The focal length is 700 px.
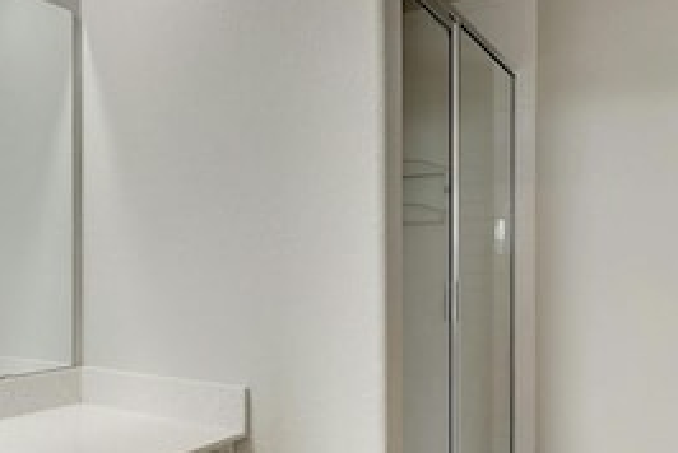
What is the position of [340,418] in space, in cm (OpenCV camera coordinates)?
(0, 41, 148)

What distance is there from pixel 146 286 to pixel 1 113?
0.60 m

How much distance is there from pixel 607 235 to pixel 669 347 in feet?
1.46

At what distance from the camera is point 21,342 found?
173 cm

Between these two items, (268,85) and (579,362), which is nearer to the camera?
(268,85)

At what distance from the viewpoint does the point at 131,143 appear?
1.80 metres

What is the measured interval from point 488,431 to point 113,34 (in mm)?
1889

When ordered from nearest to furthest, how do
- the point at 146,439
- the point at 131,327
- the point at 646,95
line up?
the point at 146,439, the point at 131,327, the point at 646,95

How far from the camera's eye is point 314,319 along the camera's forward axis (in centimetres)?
152

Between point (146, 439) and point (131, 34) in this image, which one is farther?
point (131, 34)

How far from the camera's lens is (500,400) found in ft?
9.09

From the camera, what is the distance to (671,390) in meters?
2.65

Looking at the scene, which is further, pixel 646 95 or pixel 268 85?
pixel 646 95

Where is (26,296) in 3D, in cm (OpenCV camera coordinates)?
(-83, 19, 176)

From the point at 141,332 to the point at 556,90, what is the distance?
190 centimetres

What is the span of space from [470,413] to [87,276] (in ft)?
4.50

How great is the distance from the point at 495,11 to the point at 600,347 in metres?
1.37

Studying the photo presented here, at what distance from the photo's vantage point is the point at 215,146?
1661 mm

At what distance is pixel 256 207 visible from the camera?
5.24ft

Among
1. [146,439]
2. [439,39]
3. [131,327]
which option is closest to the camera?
[146,439]

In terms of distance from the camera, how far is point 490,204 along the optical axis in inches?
106

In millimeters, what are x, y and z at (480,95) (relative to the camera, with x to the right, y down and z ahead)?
(474, -453, 2599)

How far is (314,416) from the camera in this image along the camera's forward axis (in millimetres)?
1506
